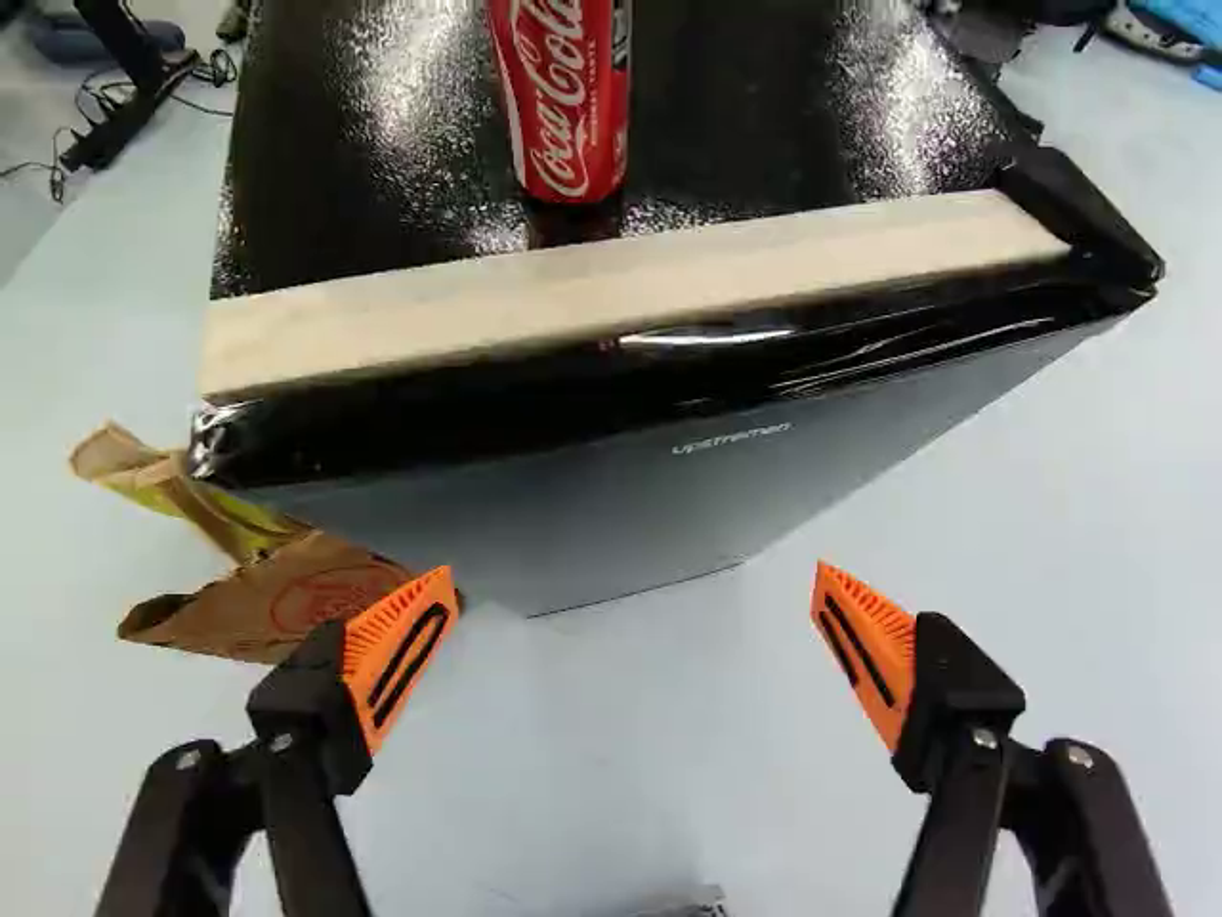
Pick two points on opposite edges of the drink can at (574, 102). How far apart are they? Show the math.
Actual size ≈ 5.7 cm
Edge pixels: (505, 102), (629, 102)
Apparent size = 629 − 505 = 124 px
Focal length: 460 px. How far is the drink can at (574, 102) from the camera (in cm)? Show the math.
Distance = focal length × actual size ÷ apparent size = 460 × 5.7 ÷ 124 = 21.1 cm
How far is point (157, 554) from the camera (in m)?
0.918
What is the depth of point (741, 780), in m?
0.834
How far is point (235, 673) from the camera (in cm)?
84.6
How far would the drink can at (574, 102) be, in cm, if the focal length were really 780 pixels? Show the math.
Distance = focal length × actual size ÷ apparent size = 780 × 5.7 ÷ 124 = 35.9 cm
